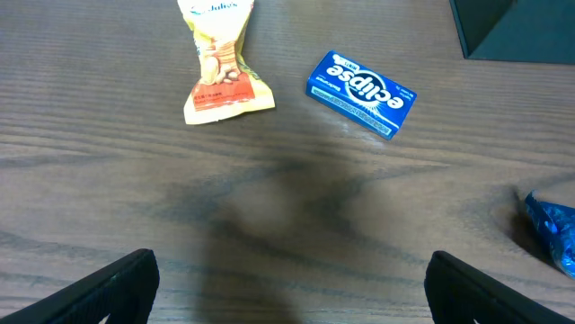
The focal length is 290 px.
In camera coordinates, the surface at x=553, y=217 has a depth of 183mm.
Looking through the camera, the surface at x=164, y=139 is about 219mm away.
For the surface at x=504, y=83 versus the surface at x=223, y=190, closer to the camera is the surface at x=223, y=190.
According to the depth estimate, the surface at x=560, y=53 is 246mm from the camera.
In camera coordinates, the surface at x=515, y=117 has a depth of 240mm.
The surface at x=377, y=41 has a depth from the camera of 265mm.
